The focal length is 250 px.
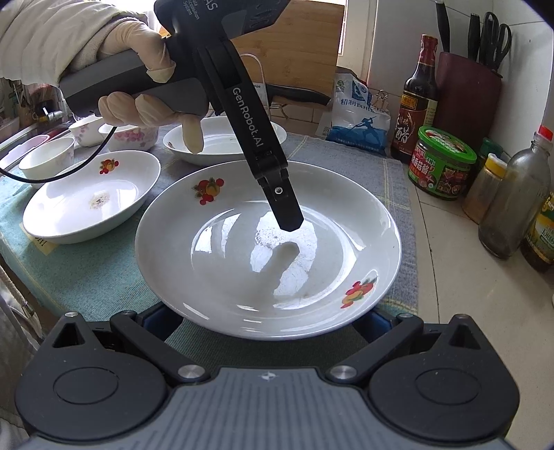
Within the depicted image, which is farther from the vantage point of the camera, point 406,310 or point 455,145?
point 455,145

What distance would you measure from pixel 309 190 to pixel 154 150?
0.301 metres

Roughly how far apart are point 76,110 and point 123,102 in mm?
48

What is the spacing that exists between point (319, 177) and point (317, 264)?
2.93 inches

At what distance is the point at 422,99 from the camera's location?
12.77 inches

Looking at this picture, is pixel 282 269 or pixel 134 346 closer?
pixel 134 346

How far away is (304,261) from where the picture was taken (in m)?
0.165

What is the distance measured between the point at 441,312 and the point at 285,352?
5.24 inches

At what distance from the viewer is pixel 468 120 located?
310 mm

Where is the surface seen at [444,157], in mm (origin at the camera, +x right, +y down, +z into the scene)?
(241, -108, 283)

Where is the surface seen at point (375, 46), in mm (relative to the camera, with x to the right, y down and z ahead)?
(215, -383, 383)

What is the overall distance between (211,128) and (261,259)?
1.069 ft

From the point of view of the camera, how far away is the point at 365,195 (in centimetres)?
17.3

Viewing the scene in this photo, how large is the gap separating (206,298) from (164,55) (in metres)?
0.158

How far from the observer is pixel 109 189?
0.276 metres

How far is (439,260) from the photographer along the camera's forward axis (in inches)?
8.62

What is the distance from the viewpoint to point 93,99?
14.4 centimetres

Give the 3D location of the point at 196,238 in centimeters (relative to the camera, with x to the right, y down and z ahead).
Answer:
(-5.0, 0.1, 17.7)

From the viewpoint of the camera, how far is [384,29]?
35.0 centimetres

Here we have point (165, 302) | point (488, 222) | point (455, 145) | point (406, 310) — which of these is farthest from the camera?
point (455, 145)

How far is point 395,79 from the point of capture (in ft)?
1.337

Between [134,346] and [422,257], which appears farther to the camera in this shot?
[422,257]

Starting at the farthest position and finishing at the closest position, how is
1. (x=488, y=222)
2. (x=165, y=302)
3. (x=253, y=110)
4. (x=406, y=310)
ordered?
(x=488, y=222)
(x=406, y=310)
(x=253, y=110)
(x=165, y=302)
